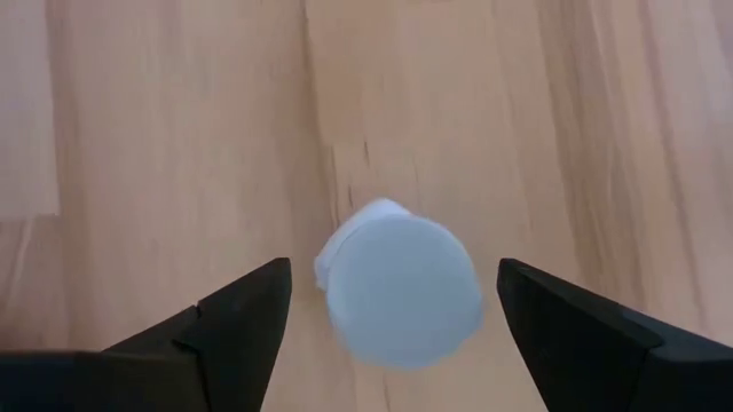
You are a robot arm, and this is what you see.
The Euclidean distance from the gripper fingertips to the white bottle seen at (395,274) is 14 mm.
